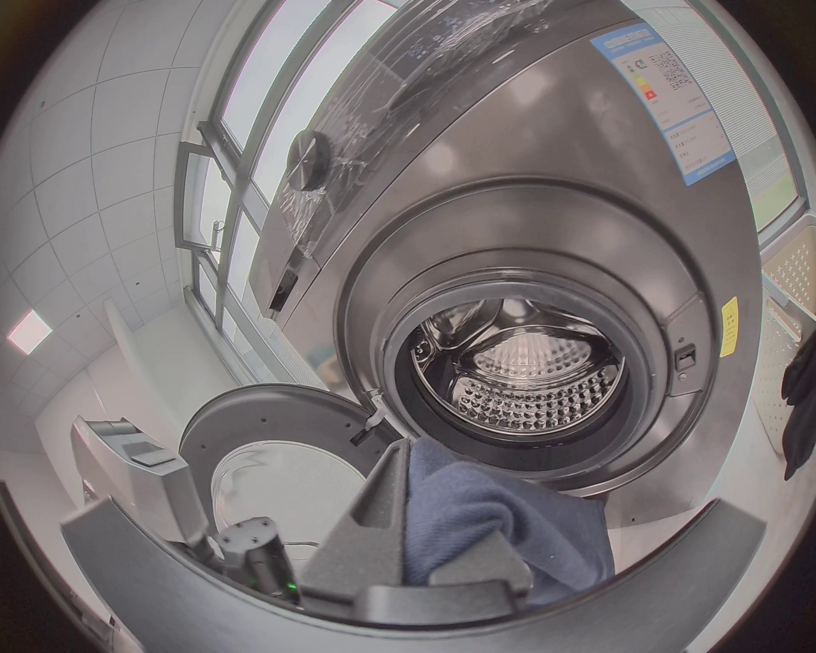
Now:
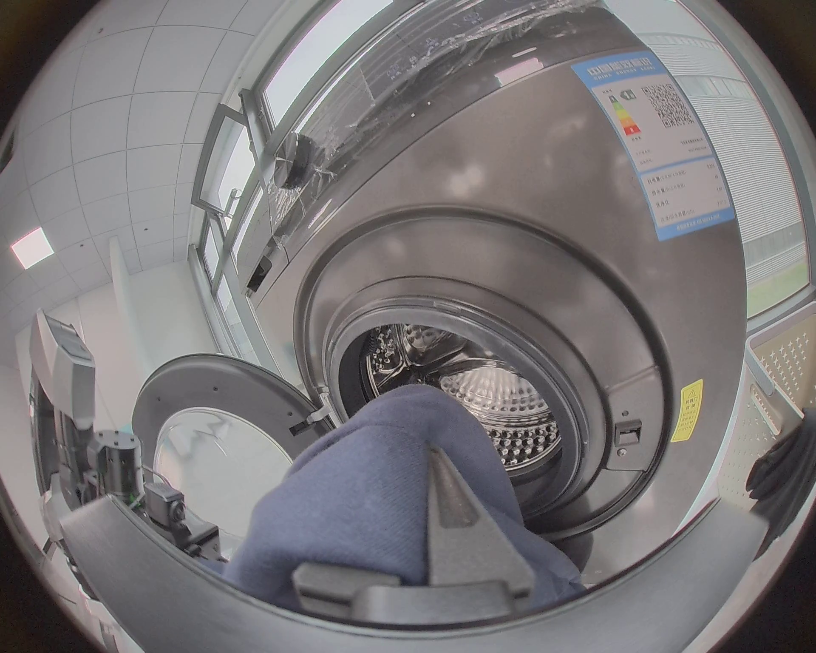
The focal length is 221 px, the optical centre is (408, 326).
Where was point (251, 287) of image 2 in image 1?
[275, 307]
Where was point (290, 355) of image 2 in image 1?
[334, 366]
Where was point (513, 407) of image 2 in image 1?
[553, 368]
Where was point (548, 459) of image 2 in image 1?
[611, 403]
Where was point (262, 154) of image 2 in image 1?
[236, 179]
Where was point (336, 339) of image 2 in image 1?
[389, 337]
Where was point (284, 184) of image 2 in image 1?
[306, 186]
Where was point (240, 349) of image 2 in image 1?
[257, 375]
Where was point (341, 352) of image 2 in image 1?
[397, 348]
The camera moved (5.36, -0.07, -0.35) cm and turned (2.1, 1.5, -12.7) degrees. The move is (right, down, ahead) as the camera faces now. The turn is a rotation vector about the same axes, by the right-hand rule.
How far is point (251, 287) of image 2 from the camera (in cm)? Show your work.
Match in image 1: (275, 307)
Lens distortion: too large to triangulate
Estimated depth ≈ 33.7 cm
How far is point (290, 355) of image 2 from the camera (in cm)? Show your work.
Match in image 1: (334, 366)
Lens distortion: too large to triangulate
Estimated depth ≈ 34.8 cm
